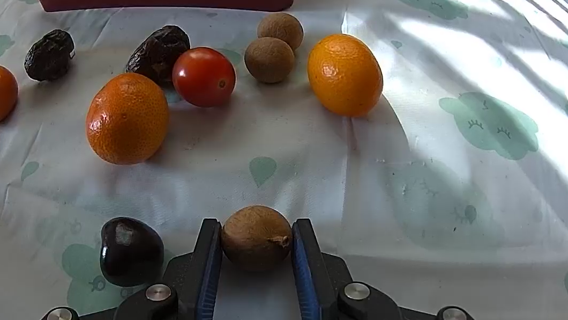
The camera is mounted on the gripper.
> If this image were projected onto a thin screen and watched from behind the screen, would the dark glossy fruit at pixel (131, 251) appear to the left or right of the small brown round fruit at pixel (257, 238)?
Right.
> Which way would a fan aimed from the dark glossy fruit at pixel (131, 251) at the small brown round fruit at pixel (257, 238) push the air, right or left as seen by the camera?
Right.
